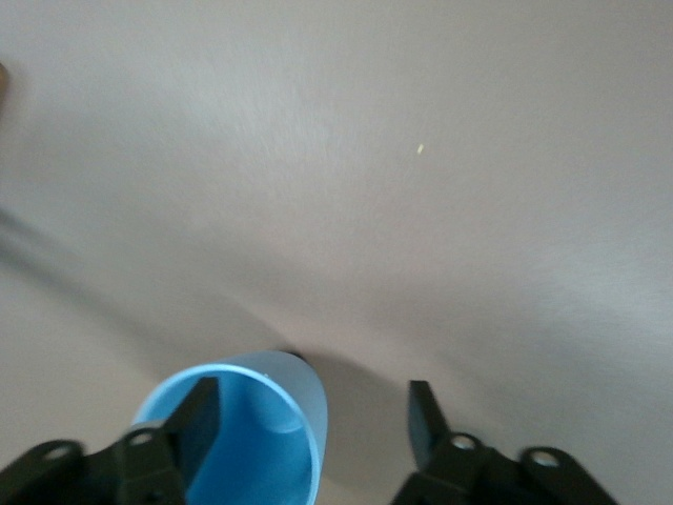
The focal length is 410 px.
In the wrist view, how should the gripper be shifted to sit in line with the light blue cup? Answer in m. Left by 0.033 m / down by 0.061 m.
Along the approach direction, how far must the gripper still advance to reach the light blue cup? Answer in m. Roughly 0.068 m.
